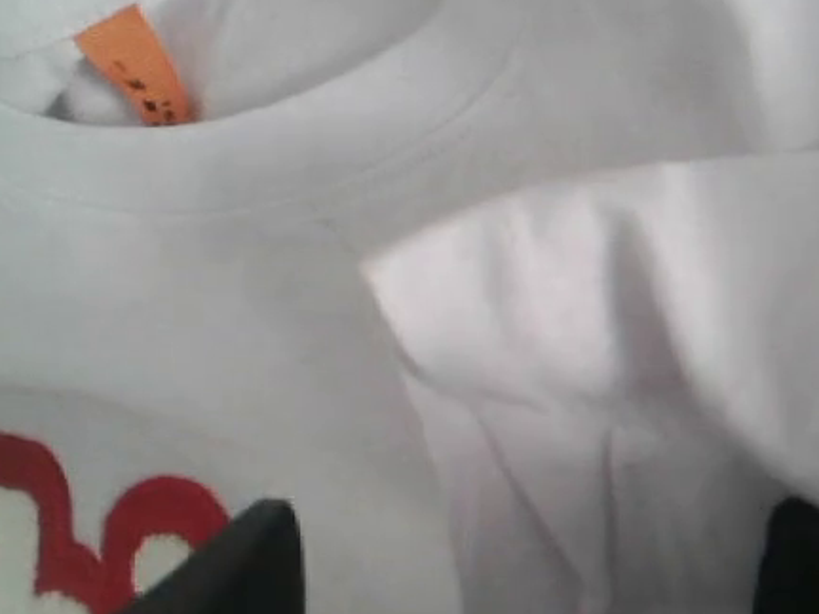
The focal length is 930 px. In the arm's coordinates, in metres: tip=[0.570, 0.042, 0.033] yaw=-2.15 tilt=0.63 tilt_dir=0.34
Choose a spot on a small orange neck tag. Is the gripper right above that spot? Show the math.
Small orange neck tag: pixel (135, 67)
Where the gripper would land: (575, 547)
Error right in the picture: about -0.103 m
Error up in the picture: about 0.081 m
Picture right, in the arm's axes = (cos(yaw), sin(yaw)) = (cos(-2.15), sin(-2.15)) = (-0.547, -0.837)
Picture up, in the arm's axes = (-sin(yaw), cos(yaw)) = (0.837, -0.547)
Move = error right * picture right + error up * picture up = -0.103 * (-0.547, -0.837) + 0.081 * (0.837, -0.547) = (0.124, 0.042) m
Goal = tip + move = (0.570, 0.042) + (0.124, 0.042) = (0.694, 0.084) m
Distance to move = sqrt(0.124^2 + 0.042^2) = 0.131 m
Lined up (within 0.02 m)? 0.131 >= 0.02, so no
